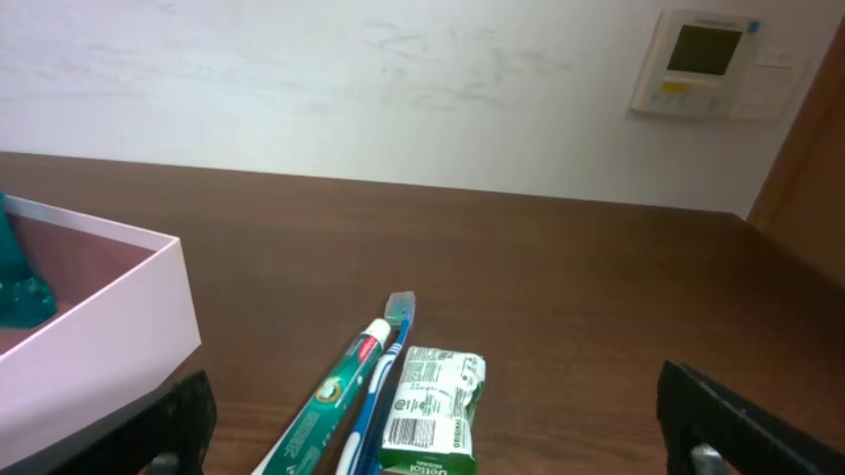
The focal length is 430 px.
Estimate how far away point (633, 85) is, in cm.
56.9
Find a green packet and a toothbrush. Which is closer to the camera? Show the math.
Green packet: at (427, 440), depth: about 23.5 cm
Toothbrush: at (400, 305), depth: about 36.4 cm
Comparison: 23.5 < 36.4
Answer: green packet
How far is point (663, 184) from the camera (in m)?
0.643
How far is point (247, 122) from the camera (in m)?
0.576
